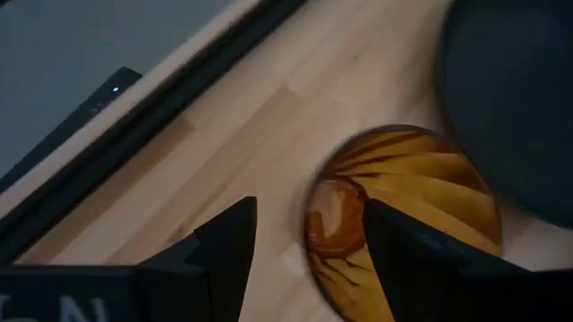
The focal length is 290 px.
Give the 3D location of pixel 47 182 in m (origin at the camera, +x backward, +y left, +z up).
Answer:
(-0.195, 0.165, -0.012)

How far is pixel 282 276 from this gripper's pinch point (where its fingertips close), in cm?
13.2

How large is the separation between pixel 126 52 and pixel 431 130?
10.59 inches

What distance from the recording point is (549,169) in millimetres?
256

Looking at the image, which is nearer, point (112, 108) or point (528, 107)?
point (112, 108)

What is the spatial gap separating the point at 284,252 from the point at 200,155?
0.100 m

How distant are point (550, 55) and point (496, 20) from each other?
0.062 metres

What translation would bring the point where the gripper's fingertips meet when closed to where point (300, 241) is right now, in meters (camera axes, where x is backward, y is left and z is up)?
(-0.118, 0.001, -0.042)

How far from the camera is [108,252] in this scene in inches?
8.16

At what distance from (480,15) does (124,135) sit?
0.324 m

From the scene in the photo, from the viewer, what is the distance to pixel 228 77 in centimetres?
23.8

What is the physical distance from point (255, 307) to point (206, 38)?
0.690 ft

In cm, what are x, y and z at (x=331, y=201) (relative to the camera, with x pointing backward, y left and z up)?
(-22.8, -3.4, -2.9)

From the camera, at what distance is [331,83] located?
24.9 centimetres

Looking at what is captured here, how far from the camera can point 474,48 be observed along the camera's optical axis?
0.262 m

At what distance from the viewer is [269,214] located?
0.744 feet

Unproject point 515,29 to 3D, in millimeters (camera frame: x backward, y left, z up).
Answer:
(-271, -214, 127)

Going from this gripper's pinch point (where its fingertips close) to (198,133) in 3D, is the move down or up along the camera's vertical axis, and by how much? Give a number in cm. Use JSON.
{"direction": "up", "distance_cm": 4.3}

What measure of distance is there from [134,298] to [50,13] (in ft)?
0.991

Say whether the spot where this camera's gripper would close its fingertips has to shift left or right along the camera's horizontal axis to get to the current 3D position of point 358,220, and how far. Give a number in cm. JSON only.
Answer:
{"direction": "right", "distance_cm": 4.5}

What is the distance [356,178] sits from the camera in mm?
232

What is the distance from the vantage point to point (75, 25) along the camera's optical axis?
0.776ft

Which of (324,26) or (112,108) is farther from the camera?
(324,26)

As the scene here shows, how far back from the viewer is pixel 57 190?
0.197m
